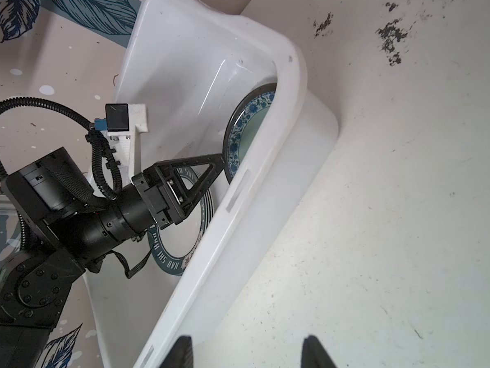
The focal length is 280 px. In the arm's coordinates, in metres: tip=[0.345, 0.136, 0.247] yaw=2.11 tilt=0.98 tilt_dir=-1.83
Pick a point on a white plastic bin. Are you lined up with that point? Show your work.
White plastic bin: pixel (202, 55)
Where the gripper would land if lowered straight down: (425, 279)
Error right in the image ≈ -0.261 m
Error up in the image ≈ 0.306 m
Image right, in the arm's axes = (cos(yaw), sin(yaw)) = (cos(2.11), sin(2.11)) = (-0.513, 0.858)
Image up, in the arm's axes = (-sin(yaw), cos(yaw)) = (-0.858, -0.513)
Move = error right × image right + error up × image up = -0.261 × (-0.513, 0.858) + 0.306 × (-0.858, -0.513) = (-0.129, -0.381) m
New position = tip + move = (0.345, 0.136) + (-0.129, -0.381) = (0.216, -0.245) m
Distance to move = √((-0.129)² + (-0.381)²) = 0.402 m
Lined up (within 0.02 m)? 0.402 ≥ 0.02, so no
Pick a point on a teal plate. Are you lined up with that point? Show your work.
Teal plate: pixel (249, 115)
Where the gripper would land if lowered straight down: (425, 279)
Error right in the image ≈ -0.191 m
Error up in the image ≈ 0.199 m
Image right, in the arm's axes = (cos(yaw), sin(yaw)) = (cos(2.11), sin(2.11)) = (-0.513, 0.858)
Image up, in the arm's axes = (-sin(yaw), cos(yaw)) = (-0.858, -0.513)
Move = error right × image right + error up × image up = -0.191 × (-0.513, 0.858) + 0.199 × (-0.858, -0.513) = (-0.073, -0.266) m
New position = tip + move = (0.345, 0.136) + (-0.073, -0.266) = (0.272, -0.130) m
Distance to move = √((-0.073)² + (-0.266)²) = 0.276 m
Lined up (within 0.02 m)? 0.276 ≥ 0.02, so no
